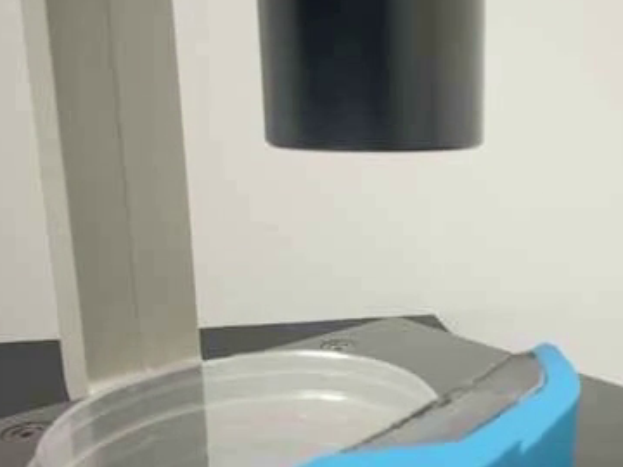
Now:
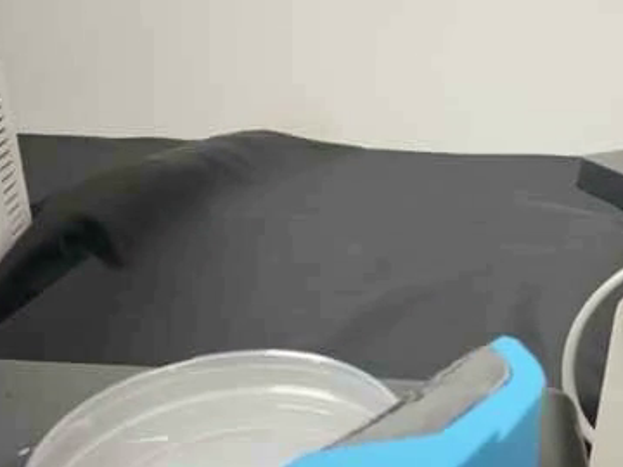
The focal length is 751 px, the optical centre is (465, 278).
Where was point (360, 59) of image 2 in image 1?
out of view
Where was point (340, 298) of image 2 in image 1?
out of view
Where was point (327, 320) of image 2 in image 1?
out of view
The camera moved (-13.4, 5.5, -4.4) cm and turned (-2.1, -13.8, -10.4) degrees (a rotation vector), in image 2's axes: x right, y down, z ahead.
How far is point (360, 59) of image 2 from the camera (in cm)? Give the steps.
Match in image 1: out of view, so can't triangulate
Depth ≈ 81.3 cm
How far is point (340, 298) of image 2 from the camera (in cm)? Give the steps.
Match in image 1: out of view, so can't triangulate
Depth ≈ 48.6 cm
